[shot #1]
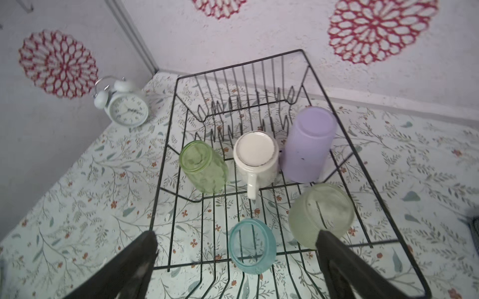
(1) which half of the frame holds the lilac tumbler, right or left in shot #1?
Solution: Right.
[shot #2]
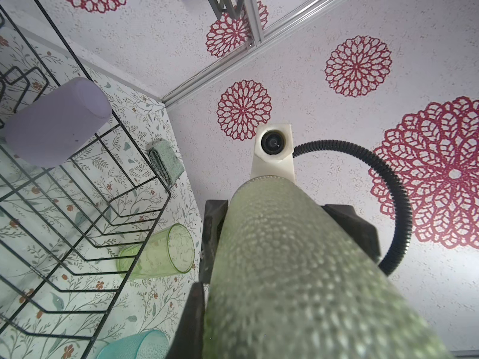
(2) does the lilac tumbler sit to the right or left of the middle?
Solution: Left.
